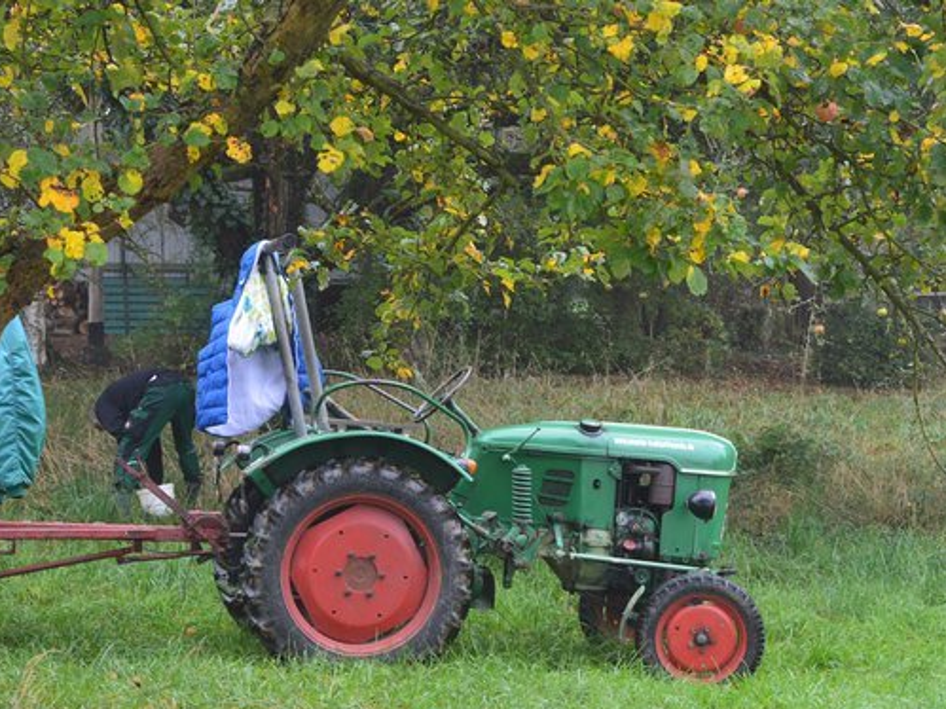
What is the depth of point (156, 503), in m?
20.234
